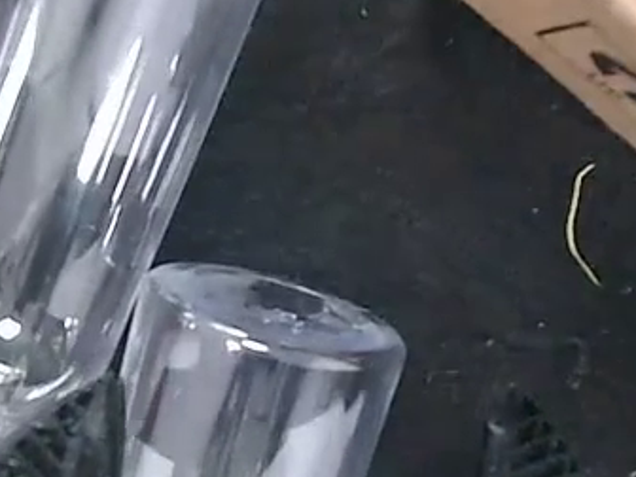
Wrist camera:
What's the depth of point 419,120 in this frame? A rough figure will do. 15 cm
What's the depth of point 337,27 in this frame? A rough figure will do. 15 cm
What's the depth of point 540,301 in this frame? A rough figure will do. 16 cm
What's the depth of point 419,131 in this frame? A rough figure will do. 15 cm
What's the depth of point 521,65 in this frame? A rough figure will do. 15 cm
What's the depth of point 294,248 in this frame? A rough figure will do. 15 cm
